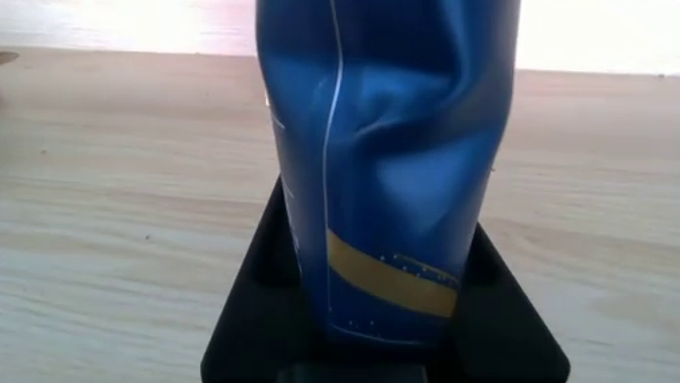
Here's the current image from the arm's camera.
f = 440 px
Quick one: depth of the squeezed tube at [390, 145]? 5.5 cm
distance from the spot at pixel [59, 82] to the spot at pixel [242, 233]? 31.1 cm
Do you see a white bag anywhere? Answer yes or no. No
